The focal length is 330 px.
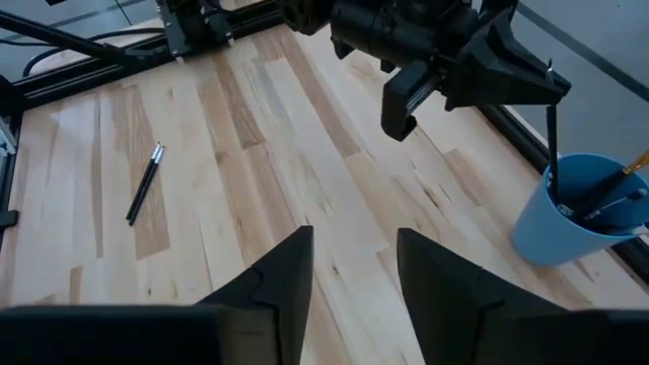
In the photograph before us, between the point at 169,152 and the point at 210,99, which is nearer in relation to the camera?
the point at 169,152

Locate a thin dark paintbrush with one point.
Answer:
[552,142]

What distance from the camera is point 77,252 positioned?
1.465 feet

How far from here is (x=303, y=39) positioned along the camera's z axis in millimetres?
650

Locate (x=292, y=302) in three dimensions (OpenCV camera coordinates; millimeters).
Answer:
(-7, 26, 72)

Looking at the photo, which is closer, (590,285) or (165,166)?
(590,285)

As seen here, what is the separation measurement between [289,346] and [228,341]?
3.7 cm

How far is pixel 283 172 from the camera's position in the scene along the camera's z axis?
1.585 ft

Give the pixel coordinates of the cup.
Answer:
[573,219]

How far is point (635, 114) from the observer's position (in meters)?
1.535

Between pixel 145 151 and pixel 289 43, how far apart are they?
336mm

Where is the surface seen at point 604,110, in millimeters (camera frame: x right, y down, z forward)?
(1344, -354, 1566)

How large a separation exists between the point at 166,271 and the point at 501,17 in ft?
1.476

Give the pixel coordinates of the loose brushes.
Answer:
[144,183]

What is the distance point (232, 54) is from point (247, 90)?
117 millimetres

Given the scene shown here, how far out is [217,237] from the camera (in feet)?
1.435

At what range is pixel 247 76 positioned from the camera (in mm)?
606

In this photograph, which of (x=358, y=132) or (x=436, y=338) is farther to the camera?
(x=358, y=132)

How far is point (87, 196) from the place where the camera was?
497mm

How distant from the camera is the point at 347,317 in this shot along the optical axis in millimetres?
368
